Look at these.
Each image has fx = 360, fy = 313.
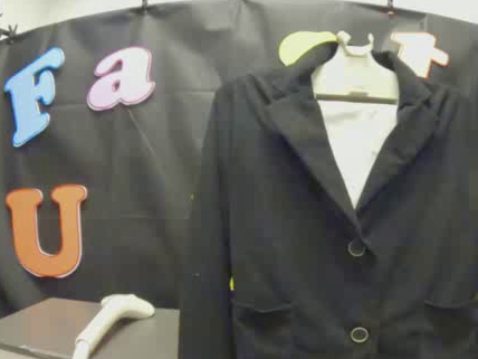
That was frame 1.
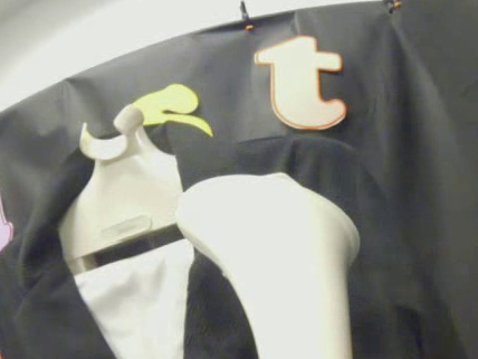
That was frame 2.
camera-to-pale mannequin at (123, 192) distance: 297 millimetres
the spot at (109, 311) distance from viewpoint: 256 millimetres
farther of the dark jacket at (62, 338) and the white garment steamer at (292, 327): the dark jacket
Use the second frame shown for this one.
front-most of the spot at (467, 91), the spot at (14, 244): the spot at (14, 244)
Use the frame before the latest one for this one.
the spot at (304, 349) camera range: 391 millimetres
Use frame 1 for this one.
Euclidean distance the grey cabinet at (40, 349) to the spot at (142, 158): 624 millimetres
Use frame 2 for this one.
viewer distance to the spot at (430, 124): 715 millimetres
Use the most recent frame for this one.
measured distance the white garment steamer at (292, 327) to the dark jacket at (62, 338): 208 millimetres
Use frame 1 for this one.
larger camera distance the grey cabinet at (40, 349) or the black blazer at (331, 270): the grey cabinet
